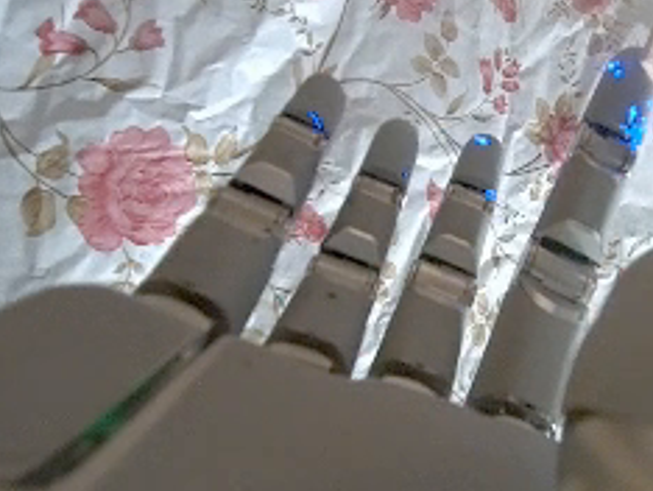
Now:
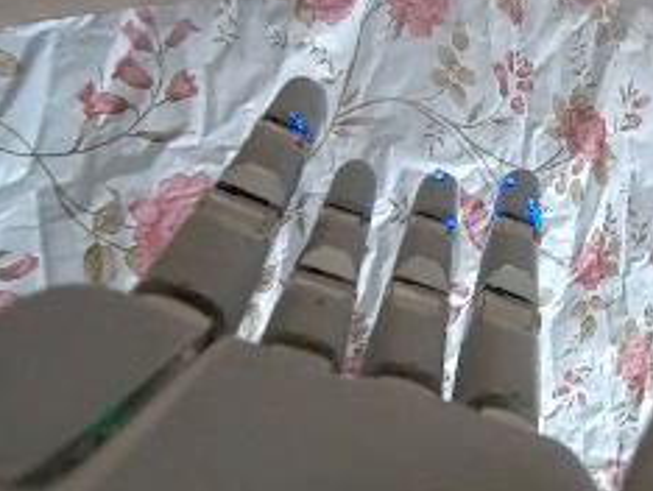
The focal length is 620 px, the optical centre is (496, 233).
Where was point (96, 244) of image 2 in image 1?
[36, 187]
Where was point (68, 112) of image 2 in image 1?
[22, 47]
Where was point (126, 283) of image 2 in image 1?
[66, 232]
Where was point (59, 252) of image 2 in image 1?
out of view
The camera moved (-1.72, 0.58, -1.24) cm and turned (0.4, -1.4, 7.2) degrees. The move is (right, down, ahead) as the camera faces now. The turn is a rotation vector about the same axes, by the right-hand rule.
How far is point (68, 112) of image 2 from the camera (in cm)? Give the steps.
In image 1: (22, 47)
Lens distortion: small, but non-square pixels can throw off triangulation
Depth by eye ≈ 42.2 cm
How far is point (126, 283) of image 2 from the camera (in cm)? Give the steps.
In image 1: (66, 232)
Lens distortion: small
With the camera's turn undone = (66, 232) rotated by (-0.4, 1.4, -7.2) degrees = (91, 288)
Shift in x = 91 - 126 = -35 px
Pixels from centre = 91 - 496 = -405 px
Depth = (focal length × move right - pixels from centre × move ahead) / shift = (620 × (-1.72) - (-405) × (-1.24)) / (-35) = (-1066.4 - 502.2) / (-35) = -1568.6 / (-35) = 44.8 cm
